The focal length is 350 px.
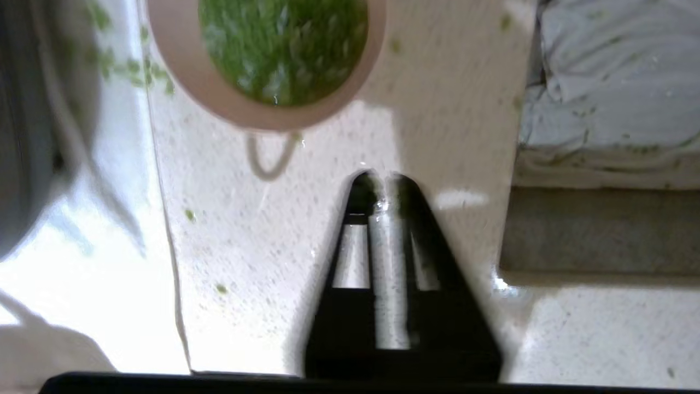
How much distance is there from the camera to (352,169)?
0.253m

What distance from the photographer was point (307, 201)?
0.264 metres

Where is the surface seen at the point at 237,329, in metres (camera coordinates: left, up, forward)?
(0.102, -0.116, 0.308)

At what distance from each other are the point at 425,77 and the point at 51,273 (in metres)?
0.334

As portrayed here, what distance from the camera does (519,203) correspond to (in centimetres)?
40.3

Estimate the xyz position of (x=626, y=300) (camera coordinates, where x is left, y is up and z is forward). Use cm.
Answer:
(-21.6, -8.1, 27.4)

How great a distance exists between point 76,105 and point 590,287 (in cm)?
40.5

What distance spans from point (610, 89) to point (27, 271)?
2.068 feet

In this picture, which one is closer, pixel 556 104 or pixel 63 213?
pixel 63 213

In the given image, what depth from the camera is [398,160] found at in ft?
0.813

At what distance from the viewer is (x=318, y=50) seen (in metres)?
0.207

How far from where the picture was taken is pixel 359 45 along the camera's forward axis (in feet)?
0.663

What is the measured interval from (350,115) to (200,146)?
11.2 cm

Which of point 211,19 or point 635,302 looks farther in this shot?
point 635,302

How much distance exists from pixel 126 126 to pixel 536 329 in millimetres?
355

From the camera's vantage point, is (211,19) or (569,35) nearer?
(211,19)

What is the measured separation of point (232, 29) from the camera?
20.6cm

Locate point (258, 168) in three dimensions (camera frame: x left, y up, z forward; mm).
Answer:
(69, 21, 256)

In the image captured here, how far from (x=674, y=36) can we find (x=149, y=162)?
56.5 centimetres

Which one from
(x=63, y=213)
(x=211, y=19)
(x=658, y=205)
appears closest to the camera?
(x=211, y=19)

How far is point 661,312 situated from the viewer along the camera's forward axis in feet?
0.903

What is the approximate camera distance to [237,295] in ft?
0.971

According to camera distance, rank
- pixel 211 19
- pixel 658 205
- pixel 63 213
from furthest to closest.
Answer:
pixel 658 205 → pixel 63 213 → pixel 211 19
